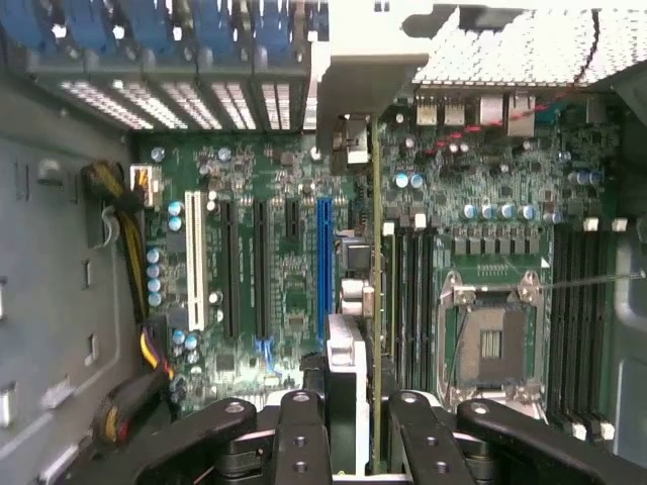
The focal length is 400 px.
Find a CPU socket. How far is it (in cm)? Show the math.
Pixel: (492, 338)
Edge pixels: (437, 339), (543, 339)
Apparent span = 543 - 437 = 106 px
Physical span ≈ 7.7 cm
Distance = focal length × physical span / apparent span = 400 × 7.7 / 106 = 29.1 cm
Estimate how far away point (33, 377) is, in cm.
15.6
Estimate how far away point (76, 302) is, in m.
0.188
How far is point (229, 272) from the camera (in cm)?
25.6
